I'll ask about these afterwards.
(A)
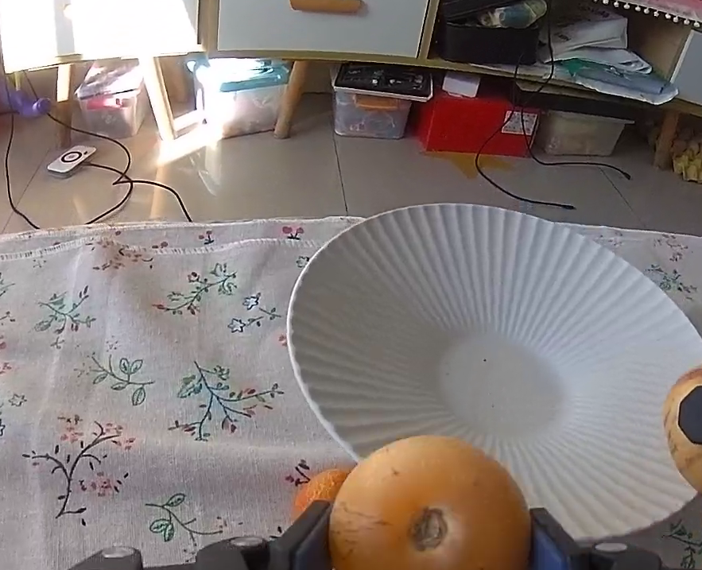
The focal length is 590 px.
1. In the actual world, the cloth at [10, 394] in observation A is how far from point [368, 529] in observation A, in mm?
Approx. 213 millimetres
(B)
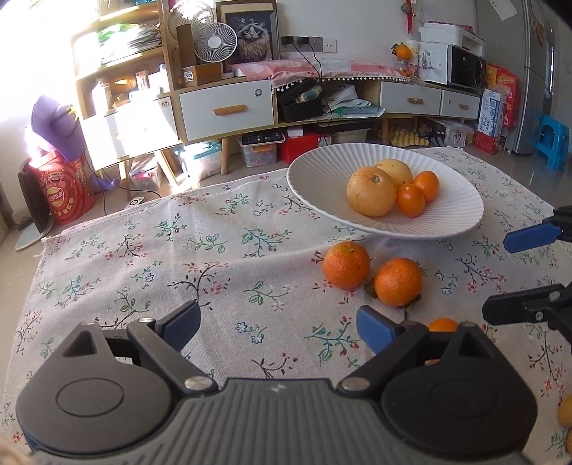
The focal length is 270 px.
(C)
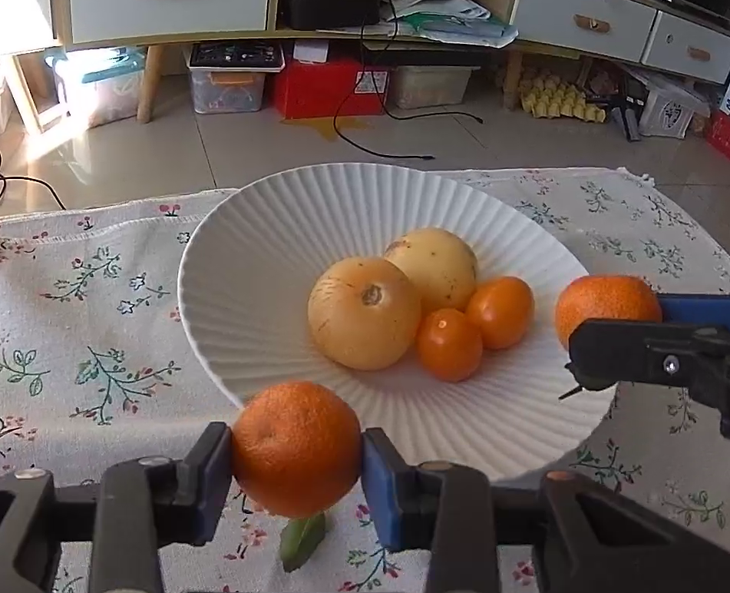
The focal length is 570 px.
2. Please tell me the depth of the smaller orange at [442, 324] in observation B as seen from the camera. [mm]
Approx. 140 millimetres
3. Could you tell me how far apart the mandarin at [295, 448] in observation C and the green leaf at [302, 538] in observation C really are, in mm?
Approx. 89 millimetres
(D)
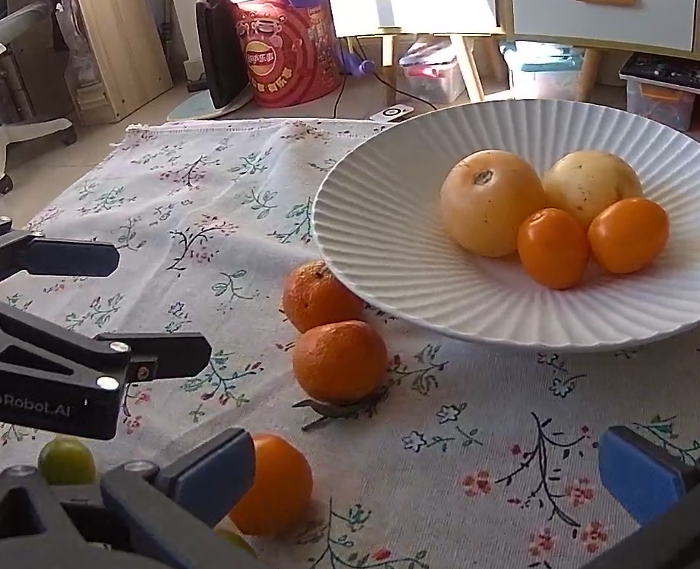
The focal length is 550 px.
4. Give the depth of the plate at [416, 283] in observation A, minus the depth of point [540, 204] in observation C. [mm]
-117 millimetres
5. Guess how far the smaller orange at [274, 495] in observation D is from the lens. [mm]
Approx. 171 millimetres
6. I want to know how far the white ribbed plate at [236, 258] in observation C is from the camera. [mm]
Approx. 268 millimetres
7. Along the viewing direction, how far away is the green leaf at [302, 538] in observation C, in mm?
Approx. 208 millimetres
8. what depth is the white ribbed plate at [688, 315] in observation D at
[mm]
Approx. 161 millimetres
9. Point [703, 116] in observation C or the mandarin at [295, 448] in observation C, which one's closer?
The mandarin at [295, 448] in observation C
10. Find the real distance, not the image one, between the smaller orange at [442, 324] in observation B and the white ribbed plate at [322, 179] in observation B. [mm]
Approx. 197 millimetres
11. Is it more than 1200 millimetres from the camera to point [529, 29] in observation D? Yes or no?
No
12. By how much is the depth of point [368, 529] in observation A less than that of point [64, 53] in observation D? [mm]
1482 millimetres
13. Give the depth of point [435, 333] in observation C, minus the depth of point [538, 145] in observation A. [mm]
-976 millimetres
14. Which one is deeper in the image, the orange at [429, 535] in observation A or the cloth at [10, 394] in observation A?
The cloth
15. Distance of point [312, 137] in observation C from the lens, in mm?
Approx. 1093 millimetres
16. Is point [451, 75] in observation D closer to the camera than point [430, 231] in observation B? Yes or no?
No
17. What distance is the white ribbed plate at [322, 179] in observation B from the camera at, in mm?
Approx. 284 millimetres
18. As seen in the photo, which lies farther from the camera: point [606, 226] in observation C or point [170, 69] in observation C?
Point [170, 69] in observation C
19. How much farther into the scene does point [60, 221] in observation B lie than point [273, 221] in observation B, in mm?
Approx. 641 millimetres
